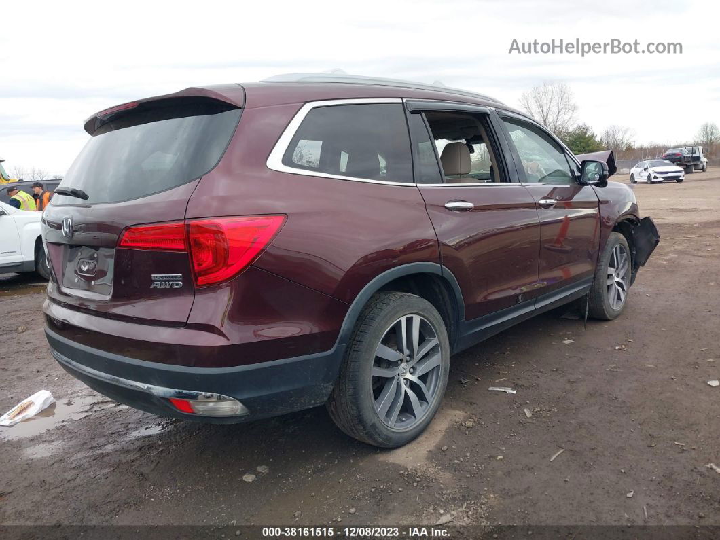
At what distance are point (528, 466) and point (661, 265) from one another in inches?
225

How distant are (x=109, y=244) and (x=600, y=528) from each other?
2.37 meters

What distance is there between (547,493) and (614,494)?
11.3 inches

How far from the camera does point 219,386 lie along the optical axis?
7.39ft

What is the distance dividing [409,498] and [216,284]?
4.23 ft

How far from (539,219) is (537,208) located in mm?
75

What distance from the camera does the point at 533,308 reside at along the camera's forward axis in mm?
3908

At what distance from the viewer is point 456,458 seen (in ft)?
9.32

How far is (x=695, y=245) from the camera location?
870 centimetres

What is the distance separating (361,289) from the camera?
102 inches

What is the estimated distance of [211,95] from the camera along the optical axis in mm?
2449

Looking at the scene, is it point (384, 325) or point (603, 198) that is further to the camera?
point (603, 198)

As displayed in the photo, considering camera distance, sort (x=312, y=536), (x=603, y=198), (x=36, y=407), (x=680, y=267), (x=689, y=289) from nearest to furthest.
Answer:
(x=312, y=536) → (x=36, y=407) → (x=603, y=198) → (x=689, y=289) → (x=680, y=267)

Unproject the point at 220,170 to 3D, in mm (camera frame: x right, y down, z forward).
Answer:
(-575, -408, 2311)

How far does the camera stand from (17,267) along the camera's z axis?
29.0ft

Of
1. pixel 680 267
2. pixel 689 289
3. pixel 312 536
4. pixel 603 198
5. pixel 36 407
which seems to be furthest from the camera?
pixel 680 267

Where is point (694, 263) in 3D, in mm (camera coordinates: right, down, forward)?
(4375, -80, 7340)

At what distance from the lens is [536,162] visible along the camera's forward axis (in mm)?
4148

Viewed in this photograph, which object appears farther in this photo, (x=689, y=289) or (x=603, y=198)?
(x=689, y=289)

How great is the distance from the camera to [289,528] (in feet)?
7.82

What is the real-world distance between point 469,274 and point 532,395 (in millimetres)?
959

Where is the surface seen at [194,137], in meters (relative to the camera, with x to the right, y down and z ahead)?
(-0.72, -0.57, 2.43)

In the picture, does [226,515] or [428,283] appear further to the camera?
[428,283]
